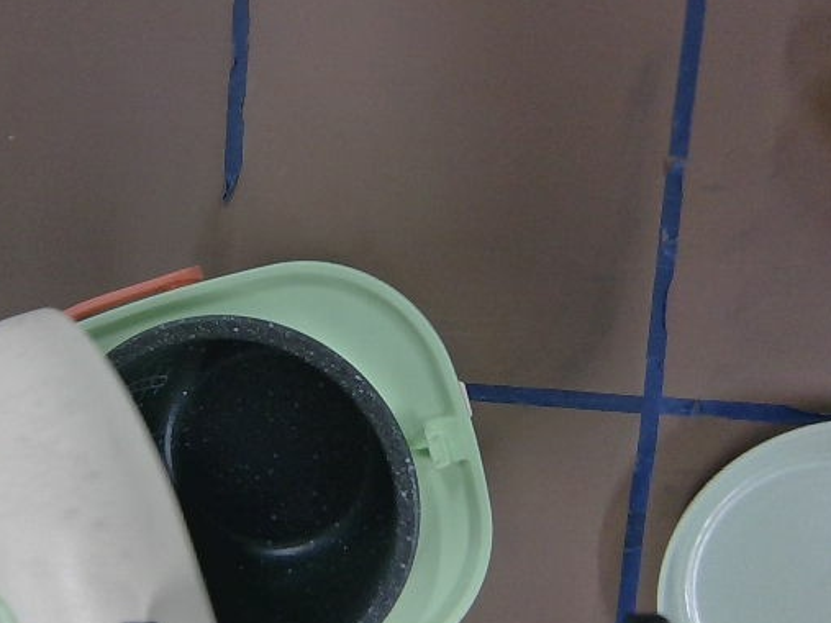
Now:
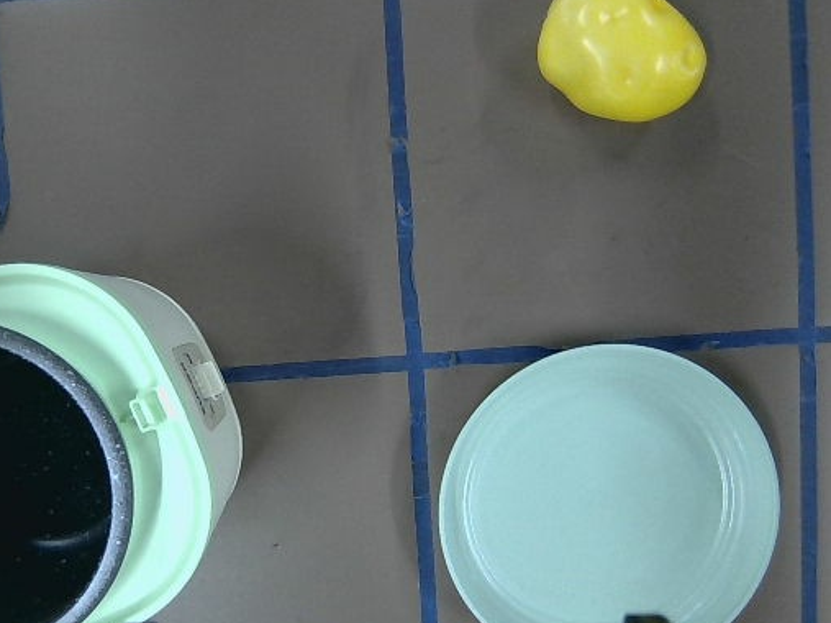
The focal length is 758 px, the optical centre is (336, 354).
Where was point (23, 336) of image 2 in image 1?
[327, 348]
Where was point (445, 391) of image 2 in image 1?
[679, 441]
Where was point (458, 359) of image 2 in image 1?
[700, 409]
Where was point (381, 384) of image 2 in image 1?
[608, 423]
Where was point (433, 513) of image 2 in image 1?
[642, 570]
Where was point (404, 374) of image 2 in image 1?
[636, 416]
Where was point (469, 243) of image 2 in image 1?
[736, 284]
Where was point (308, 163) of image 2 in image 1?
[570, 172]
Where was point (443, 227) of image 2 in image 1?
[710, 262]
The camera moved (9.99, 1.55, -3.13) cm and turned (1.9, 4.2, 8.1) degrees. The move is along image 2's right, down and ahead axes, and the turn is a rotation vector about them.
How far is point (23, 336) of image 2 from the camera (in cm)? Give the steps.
Same point in image 1: (327, 348)
Lens distortion: small
With the camera's turn undone = (327, 348) rotated by (-1.9, -4.2, -8.1) degrees = (272, 378)
Disparity in x = 272 - 23 = 249 px
Pixels from centre = 272 - 336 = -64 px
Depth = (focal length × move right - pixels from centre × move ahead) / disparity = (758 × 9.99 - (-64) × (-3.13)) / 249 = (7572.42 - 200.32) / 249 = 7372.1 / 249 = 29.6 cm
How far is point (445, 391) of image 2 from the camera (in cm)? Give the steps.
Same point in image 1: (679, 441)
Lens distortion: small
With the camera's turn undone = (679, 441) rotated by (-1.9, -4.2, -8.1) degrees = (625, 419)
Disparity in x = 625 - 445 = 180 px
Pixels from centre = 625 - 336 = 289 px
Depth = (focal length × move right - pixels from centre × move ahead) / disparity = (758 × 9.99 - 289 × (-3.13)) / 180 = (7572.42 - (-904.57)) / 180 = 8476.99 / 180 = 47.1 cm
